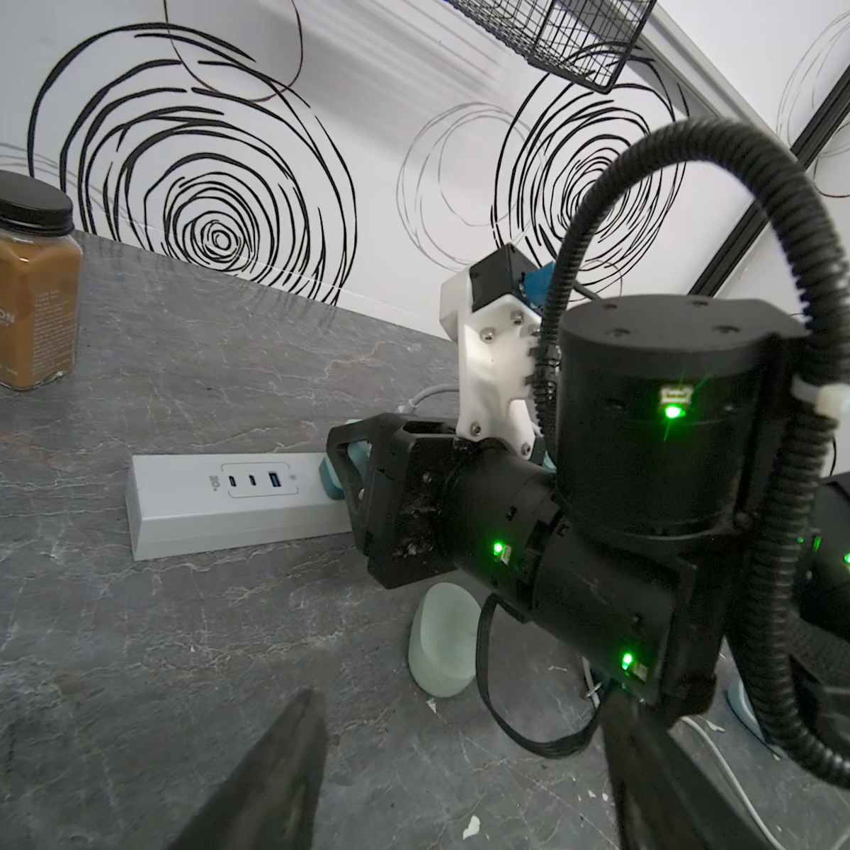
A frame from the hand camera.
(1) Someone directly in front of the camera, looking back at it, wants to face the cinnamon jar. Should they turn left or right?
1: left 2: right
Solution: 2: right
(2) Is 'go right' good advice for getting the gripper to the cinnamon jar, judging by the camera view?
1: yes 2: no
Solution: 2: no
